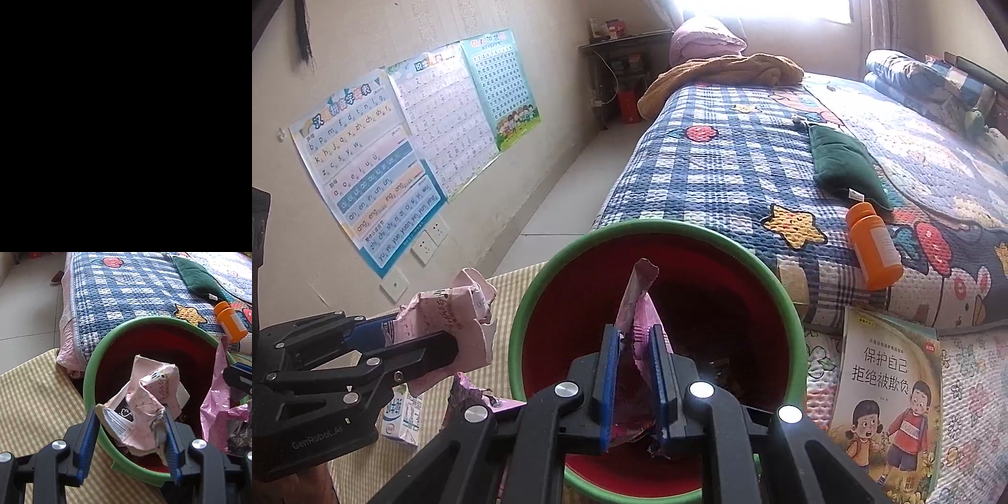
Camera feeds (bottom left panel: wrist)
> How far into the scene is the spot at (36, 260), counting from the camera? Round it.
161 centimetres
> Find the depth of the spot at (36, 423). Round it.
30 centimetres
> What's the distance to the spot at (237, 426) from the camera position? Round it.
11 centimetres
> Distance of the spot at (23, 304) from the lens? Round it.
116 centimetres
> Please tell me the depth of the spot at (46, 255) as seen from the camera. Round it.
169 centimetres
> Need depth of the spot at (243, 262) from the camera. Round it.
100 centimetres
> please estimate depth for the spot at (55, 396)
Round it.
33 centimetres
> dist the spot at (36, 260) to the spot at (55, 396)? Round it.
203 centimetres
